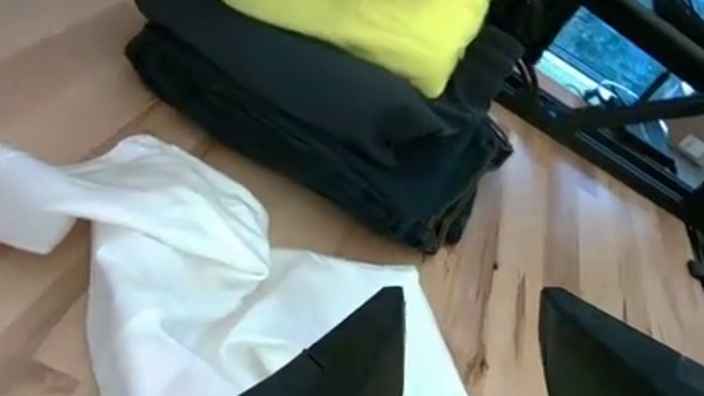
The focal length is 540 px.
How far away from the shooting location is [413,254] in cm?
42.2

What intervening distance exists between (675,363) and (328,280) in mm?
304

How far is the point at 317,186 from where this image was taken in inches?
15.55

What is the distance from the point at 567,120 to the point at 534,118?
42 mm

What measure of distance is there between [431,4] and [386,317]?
326mm

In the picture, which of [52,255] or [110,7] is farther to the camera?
[110,7]

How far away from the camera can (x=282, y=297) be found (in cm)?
31.5

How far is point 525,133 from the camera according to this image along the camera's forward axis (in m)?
0.652

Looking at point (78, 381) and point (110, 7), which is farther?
point (110, 7)

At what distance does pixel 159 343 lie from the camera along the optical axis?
239mm

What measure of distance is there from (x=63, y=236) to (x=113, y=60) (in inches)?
7.59

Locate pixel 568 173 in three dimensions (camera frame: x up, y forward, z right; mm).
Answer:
(31, 628, 264)

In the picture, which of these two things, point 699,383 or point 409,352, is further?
point 409,352

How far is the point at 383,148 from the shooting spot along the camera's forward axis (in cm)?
37.6

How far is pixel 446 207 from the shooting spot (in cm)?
41.5

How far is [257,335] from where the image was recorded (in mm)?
279

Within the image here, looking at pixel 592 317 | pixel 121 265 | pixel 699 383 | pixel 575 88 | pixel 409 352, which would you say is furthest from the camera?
pixel 575 88

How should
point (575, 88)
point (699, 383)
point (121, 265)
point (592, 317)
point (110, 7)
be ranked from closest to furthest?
point (699, 383), point (592, 317), point (121, 265), point (110, 7), point (575, 88)

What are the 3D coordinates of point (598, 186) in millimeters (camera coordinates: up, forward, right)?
(15, 640, 309)

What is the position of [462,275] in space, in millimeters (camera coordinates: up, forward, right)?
(-64, 429, 91)

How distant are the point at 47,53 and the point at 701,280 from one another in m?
0.684

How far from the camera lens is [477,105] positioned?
435 mm

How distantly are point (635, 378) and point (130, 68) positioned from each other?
1.441 ft
